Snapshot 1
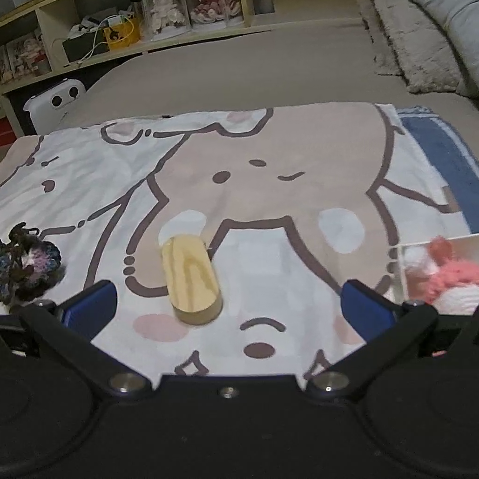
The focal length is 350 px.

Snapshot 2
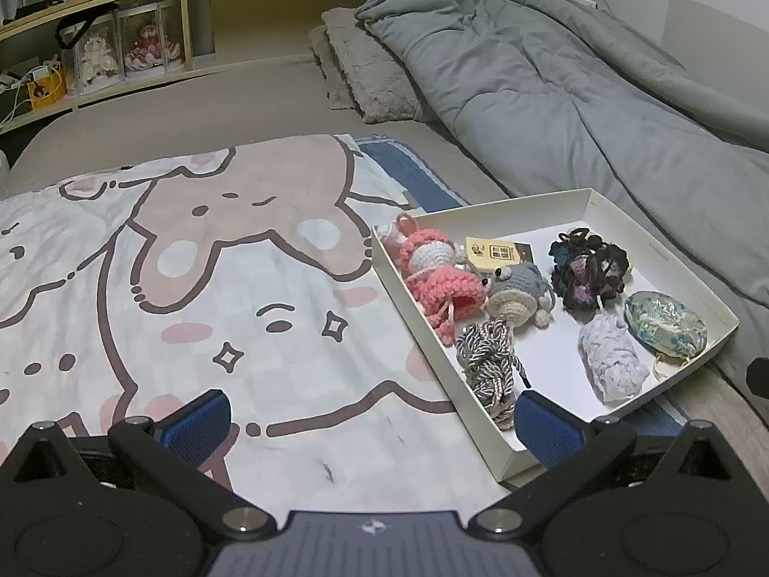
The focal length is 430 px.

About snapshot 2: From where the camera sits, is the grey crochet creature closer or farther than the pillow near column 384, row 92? Closer
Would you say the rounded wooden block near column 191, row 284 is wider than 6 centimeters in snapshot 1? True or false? False
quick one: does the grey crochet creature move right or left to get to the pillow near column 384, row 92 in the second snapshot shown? Left
